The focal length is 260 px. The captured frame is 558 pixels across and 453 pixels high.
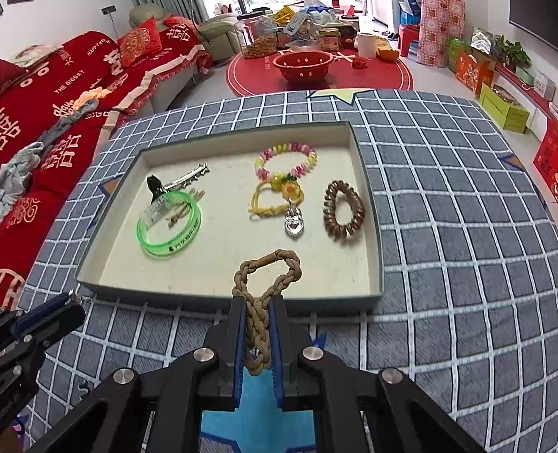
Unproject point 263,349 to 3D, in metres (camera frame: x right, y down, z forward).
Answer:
(-0.006, 0.054, 0.105)

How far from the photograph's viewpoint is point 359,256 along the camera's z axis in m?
0.22

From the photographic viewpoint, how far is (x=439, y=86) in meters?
1.49

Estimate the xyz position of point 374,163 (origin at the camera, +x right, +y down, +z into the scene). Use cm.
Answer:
(11.1, -7.3, 28.3)

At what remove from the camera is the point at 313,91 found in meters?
0.41

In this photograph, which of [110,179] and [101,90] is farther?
[101,90]

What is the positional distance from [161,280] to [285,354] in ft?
0.64

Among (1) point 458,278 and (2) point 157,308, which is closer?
(1) point 458,278

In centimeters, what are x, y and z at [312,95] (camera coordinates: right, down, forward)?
(6.1, -22.4, 40.5)

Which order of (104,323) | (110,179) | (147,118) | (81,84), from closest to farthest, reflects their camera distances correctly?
(104,323) → (110,179) → (147,118) → (81,84)

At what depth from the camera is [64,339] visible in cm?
20.2

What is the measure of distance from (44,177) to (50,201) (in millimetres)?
150

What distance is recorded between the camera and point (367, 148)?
11.82 inches

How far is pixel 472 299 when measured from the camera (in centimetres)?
17.4

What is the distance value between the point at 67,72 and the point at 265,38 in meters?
1.42

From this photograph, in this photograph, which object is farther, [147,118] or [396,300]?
[147,118]

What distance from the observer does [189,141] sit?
1.041ft

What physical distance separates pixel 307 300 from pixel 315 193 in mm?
129

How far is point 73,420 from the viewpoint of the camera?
0.03 meters

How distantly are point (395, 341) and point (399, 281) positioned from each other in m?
0.05

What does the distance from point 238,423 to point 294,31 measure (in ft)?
4.21

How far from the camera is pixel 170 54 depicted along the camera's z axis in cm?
145.1

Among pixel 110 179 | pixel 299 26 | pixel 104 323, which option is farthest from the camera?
pixel 299 26
